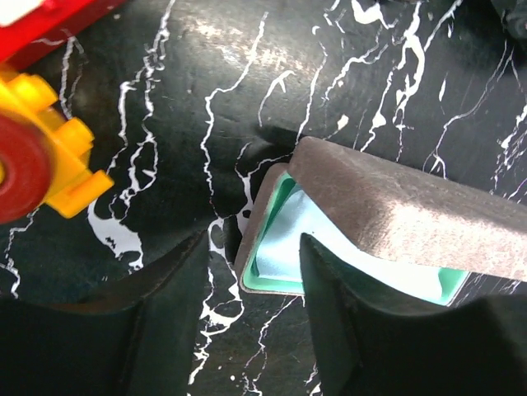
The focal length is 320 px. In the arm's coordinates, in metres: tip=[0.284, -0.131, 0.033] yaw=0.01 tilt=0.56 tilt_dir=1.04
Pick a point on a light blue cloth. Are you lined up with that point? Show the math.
Light blue cloth: at (299, 216)
Where the gripper would land: (248, 231)
Offset right in the picture ≈ 0.026 m
Offset up in the picture ≈ 0.005 m
Picture right, in the arm's axes = (cos(yaw), sin(yaw)) = (cos(0.01), sin(0.01)) = (1.000, 0.010)
Picture up, in the arm's axes = (-sin(yaw), cos(yaw)) = (-0.010, 1.000)
Move = offset right · picture right + offset up · picture up = 0.026 · (1.000, 0.010) + 0.005 · (-0.010, 1.000) = (0.026, 0.005) m
Goal = tip + move = (0.284, -0.131) + (0.026, 0.005) = (0.310, -0.126) m
Length of the move = √(0.026² + 0.005²) = 0.026 m
Lined up (within 0.02 m)? 0.026 ≥ 0.02, so no
